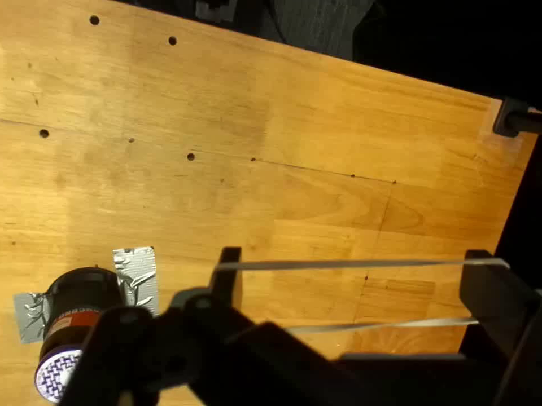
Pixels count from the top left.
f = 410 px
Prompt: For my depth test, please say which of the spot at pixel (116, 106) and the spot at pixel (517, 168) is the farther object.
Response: The spot at pixel (517, 168).

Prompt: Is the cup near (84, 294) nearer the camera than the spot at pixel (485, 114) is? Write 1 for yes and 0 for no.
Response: 1

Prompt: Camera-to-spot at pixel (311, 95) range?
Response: Approximately 51.0cm.

